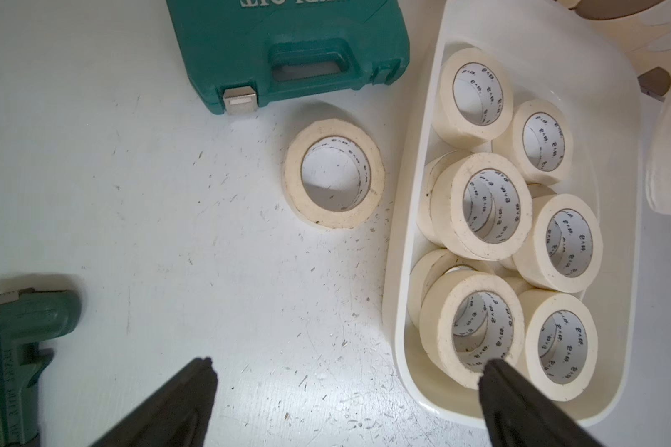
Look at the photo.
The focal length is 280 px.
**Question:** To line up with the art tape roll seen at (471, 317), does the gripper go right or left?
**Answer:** Right.

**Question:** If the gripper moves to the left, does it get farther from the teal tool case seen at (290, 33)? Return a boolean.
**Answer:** False

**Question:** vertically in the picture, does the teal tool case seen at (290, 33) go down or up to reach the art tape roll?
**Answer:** Down.

